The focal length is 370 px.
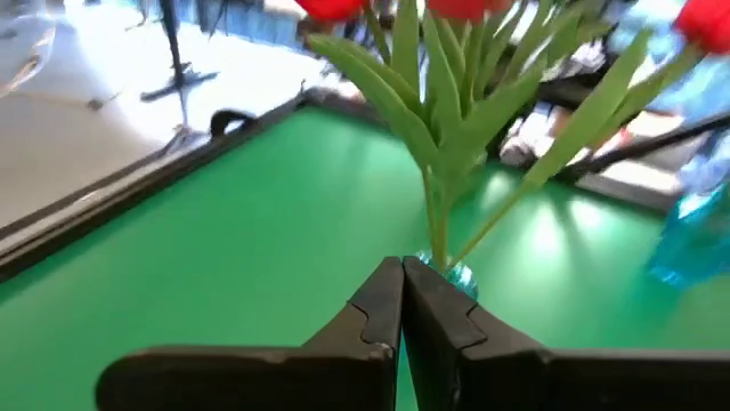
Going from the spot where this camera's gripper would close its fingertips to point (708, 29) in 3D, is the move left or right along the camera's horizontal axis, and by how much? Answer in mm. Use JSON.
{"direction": "right", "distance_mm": 163}

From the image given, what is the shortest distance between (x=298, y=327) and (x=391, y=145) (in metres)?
0.380

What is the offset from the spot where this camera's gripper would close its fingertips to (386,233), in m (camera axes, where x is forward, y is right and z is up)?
(0.345, 0.012, -0.009)

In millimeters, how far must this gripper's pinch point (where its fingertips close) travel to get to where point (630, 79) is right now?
183

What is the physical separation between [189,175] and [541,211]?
49.4 cm

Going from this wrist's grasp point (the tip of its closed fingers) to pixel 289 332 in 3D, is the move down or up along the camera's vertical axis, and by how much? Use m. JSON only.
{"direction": "down", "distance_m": 0.091}

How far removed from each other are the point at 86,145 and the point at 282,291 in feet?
7.711

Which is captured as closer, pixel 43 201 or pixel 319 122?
pixel 319 122

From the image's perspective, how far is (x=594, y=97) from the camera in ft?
0.696

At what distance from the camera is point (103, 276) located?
358 mm

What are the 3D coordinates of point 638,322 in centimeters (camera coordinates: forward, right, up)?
(38.6, 28.5, -11.8)

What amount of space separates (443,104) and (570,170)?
0.520m

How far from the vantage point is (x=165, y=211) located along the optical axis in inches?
17.34

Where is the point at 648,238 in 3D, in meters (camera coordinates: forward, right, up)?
(0.504, 0.386, -0.038)

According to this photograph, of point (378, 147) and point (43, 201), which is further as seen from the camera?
point (43, 201)

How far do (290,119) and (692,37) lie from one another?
0.574m

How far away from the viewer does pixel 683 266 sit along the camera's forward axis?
442 millimetres

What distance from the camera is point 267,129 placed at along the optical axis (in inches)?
24.76

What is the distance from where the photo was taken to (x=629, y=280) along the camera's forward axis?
0.435 m

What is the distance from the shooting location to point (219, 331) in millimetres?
327

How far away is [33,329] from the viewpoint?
0.309m

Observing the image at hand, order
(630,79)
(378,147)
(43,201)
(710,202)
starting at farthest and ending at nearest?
1. (43,201)
2. (378,147)
3. (710,202)
4. (630,79)

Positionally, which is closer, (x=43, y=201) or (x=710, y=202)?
(x=710, y=202)

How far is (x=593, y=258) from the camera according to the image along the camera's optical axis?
460 mm

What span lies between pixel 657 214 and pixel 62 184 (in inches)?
90.69

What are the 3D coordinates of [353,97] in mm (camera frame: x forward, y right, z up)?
(723, -29, 220)

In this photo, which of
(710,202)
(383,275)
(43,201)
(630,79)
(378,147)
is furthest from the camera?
(43,201)
